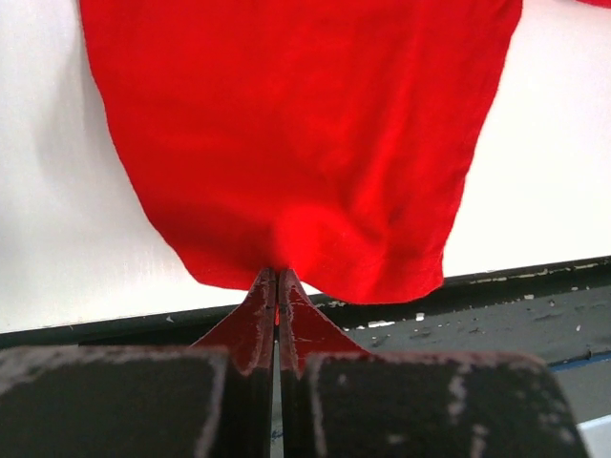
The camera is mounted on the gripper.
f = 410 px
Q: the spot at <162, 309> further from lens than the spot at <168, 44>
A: yes
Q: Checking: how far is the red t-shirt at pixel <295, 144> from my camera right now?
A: It's about 17.0 cm away.
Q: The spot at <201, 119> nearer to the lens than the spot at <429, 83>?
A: yes
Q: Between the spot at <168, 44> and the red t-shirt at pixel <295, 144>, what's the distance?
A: Estimated: 6.0 cm.
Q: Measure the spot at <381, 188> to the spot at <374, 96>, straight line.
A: Roughly 4.0 cm.
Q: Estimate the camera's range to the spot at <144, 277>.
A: The camera is 17.1 cm from the spot at <144, 277>.
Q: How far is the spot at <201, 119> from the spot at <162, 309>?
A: approx 8.5 cm
